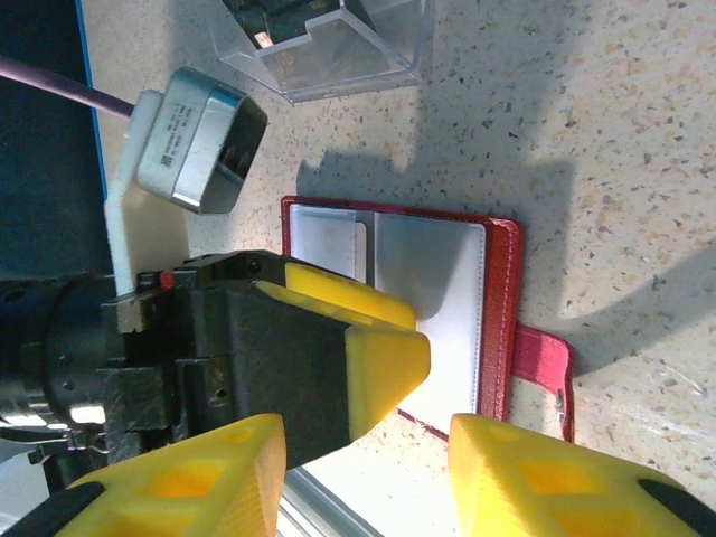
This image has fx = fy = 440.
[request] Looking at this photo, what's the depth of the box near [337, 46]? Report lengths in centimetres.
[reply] about 17.7 centimetres
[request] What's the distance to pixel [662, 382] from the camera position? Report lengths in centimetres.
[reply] about 13.5 centimetres
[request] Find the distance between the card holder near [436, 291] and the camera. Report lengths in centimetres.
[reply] about 18.9 centimetres
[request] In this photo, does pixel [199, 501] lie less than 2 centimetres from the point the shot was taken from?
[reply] no
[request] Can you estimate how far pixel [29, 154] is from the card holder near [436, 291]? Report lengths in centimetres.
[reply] about 68.8 centimetres
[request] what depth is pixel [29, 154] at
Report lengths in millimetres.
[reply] about 621 millimetres
